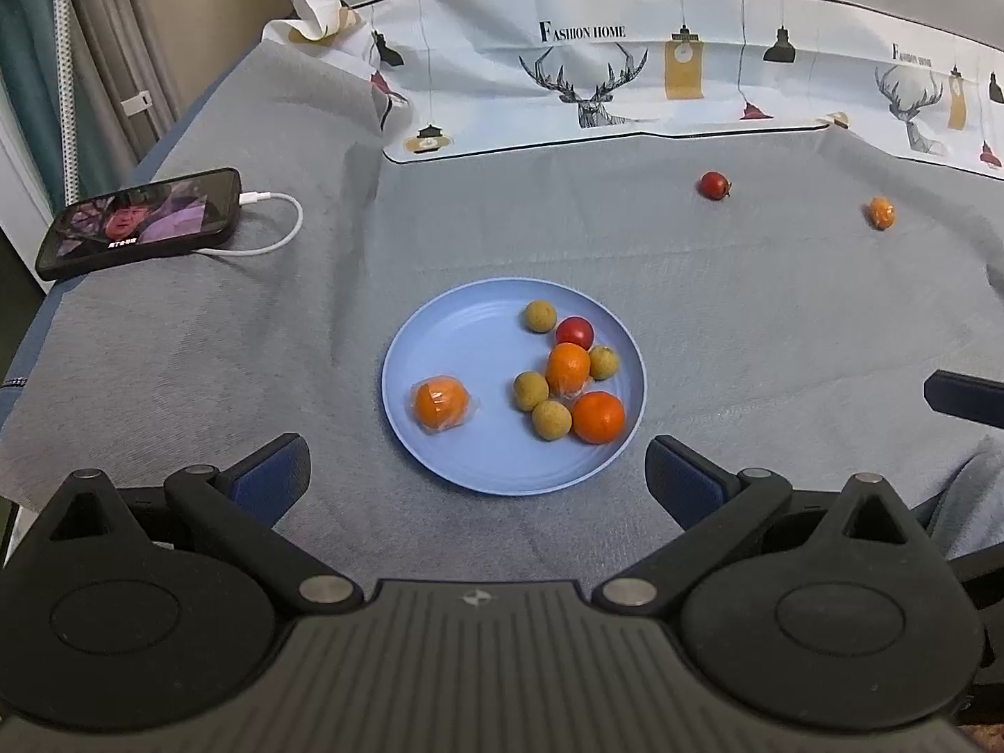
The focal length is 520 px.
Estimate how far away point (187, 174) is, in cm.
34.0
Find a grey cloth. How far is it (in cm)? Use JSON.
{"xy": [791, 331], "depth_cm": 41.3}
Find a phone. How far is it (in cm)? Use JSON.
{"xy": [181, 214], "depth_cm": 29.6}
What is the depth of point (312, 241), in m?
0.39
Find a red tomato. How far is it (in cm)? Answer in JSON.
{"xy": [574, 331], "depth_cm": 39.8}
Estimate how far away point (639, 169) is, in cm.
57.8
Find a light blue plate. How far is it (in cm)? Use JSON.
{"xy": [470, 334], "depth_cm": 41.9}
